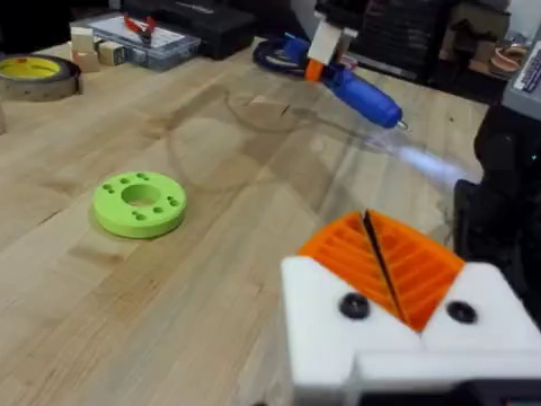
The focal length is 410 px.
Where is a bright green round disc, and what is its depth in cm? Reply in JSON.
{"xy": [139, 199], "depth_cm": 42.2}
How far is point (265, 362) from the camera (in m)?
0.308
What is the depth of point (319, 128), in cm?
64.2
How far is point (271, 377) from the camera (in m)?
0.301
